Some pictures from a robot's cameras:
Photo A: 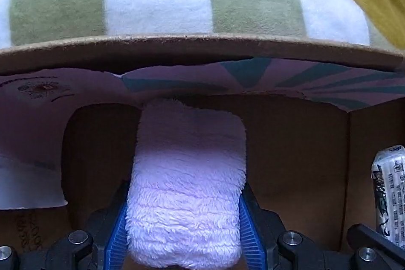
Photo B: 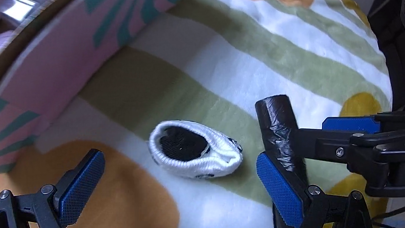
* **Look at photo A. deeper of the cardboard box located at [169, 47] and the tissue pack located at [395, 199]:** tissue pack
